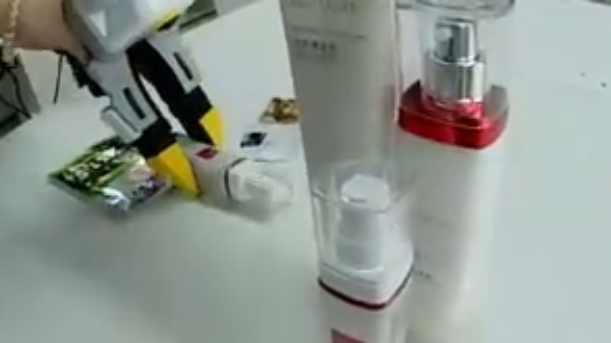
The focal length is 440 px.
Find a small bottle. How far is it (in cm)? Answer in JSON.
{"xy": [364, 246], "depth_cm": 13.5}
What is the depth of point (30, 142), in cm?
52.2
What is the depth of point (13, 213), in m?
0.390
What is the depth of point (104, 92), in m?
0.294
